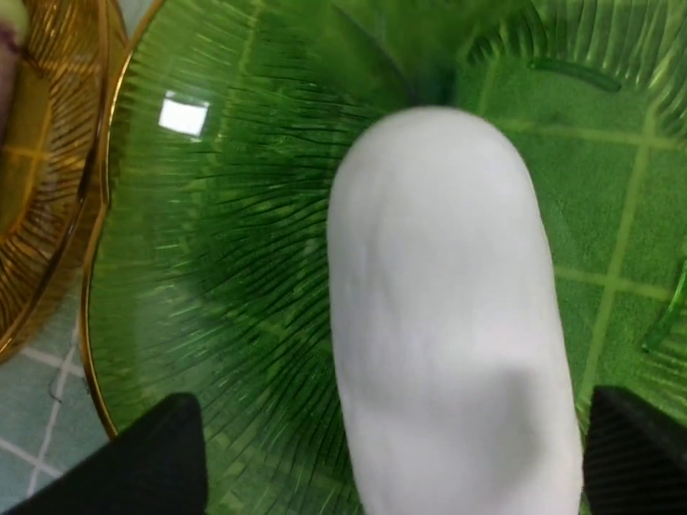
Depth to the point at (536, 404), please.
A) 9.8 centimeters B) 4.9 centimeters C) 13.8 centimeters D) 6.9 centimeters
C

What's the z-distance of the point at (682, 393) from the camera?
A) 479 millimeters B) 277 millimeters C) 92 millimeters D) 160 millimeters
D

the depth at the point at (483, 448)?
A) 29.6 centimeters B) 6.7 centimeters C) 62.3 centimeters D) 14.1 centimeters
D

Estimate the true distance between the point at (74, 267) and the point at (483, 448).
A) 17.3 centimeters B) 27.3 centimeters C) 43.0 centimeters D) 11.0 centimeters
A

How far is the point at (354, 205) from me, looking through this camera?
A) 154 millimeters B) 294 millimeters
A

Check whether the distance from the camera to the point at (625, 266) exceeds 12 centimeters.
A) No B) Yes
B

